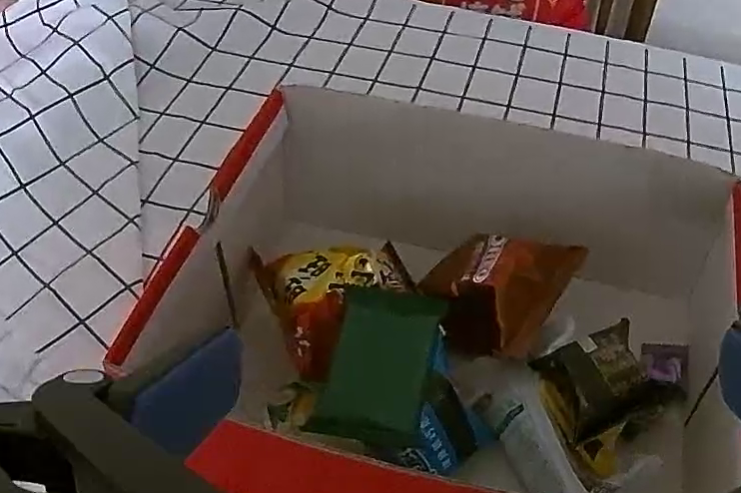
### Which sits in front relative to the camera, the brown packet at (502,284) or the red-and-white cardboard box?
the brown packet

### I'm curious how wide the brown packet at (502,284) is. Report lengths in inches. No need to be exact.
3 inches

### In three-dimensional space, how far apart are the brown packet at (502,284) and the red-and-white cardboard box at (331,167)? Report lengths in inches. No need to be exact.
5 inches

